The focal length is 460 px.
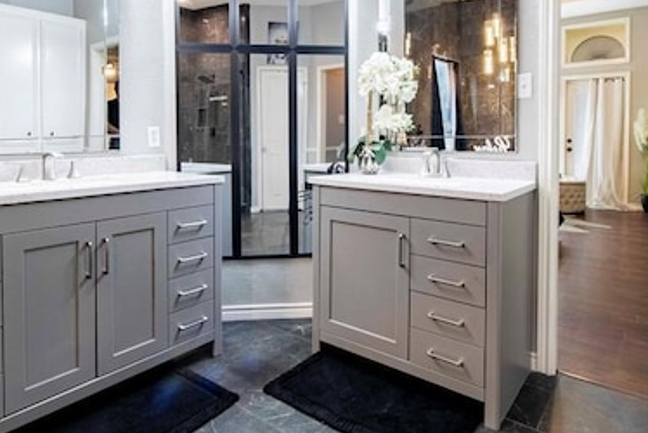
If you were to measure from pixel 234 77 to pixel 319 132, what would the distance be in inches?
24.0

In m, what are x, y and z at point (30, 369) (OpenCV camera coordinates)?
(-1.00, 0.51, 1.63)

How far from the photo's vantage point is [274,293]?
9.26 feet

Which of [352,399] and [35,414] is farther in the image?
[352,399]

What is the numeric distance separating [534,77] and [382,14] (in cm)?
96

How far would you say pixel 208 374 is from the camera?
7.15 feet

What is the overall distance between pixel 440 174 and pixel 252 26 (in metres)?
1.39

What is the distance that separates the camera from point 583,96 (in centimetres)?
686

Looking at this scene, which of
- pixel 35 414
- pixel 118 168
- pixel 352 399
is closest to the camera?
pixel 35 414

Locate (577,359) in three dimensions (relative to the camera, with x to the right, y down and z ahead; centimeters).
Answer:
(124, 68, 231)

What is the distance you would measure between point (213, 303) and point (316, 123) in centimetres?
122

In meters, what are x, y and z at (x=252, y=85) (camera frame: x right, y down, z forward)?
(-0.45, -0.83, 2.79)

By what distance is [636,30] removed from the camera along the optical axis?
244 inches

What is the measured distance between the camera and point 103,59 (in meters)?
2.28

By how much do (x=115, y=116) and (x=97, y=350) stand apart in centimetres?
118

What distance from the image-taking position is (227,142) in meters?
2.70

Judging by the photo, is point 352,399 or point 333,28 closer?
point 352,399

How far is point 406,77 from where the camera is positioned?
94.3 inches

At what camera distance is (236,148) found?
271 cm

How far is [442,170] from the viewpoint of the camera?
7.68 ft

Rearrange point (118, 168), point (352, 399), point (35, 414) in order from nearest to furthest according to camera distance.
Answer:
1. point (35, 414)
2. point (352, 399)
3. point (118, 168)

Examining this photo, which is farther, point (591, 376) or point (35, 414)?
point (591, 376)

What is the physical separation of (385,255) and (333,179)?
438 millimetres
